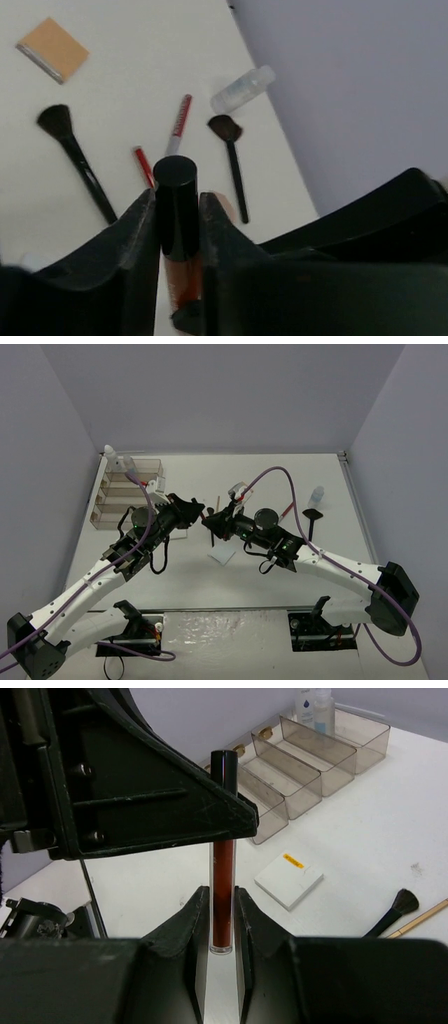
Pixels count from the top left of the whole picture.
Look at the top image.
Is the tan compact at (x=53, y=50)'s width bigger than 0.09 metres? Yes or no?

no

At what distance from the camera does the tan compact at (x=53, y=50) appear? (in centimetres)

About 47.4 centimetres from the camera.

